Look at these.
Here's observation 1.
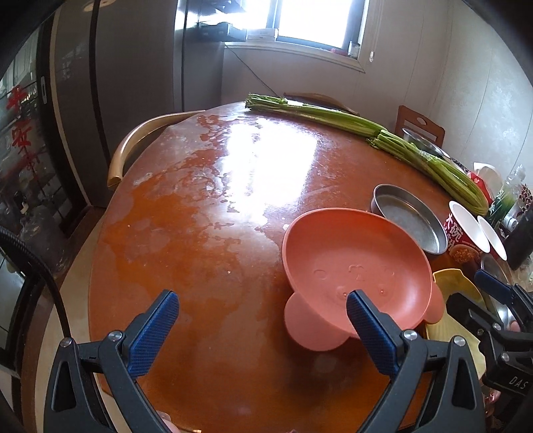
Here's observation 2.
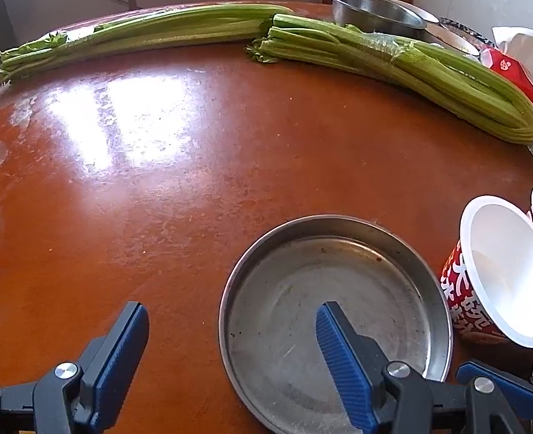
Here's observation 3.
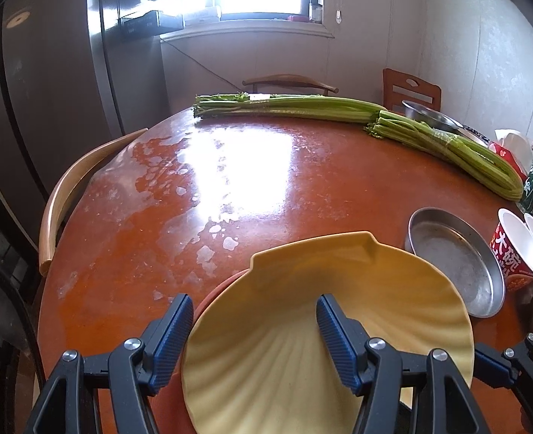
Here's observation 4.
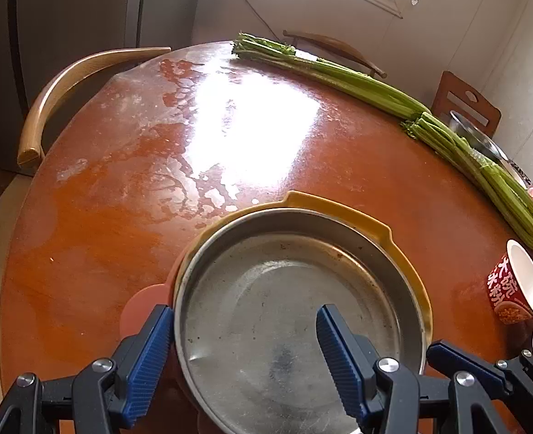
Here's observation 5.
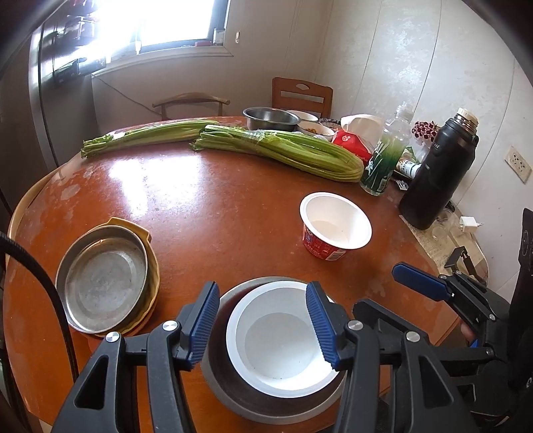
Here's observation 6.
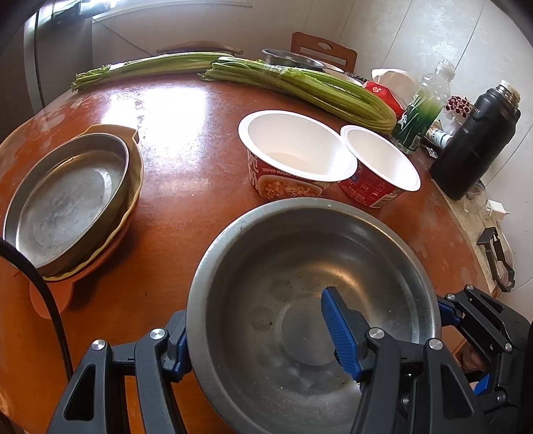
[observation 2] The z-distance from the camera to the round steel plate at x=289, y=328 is 17.2 cm.
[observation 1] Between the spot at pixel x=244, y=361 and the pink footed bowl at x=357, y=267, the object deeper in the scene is the pink footed bowl at x=357, y=267.
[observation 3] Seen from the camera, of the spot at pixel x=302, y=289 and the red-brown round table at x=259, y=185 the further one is the red-brown round table at x=259, y=185.
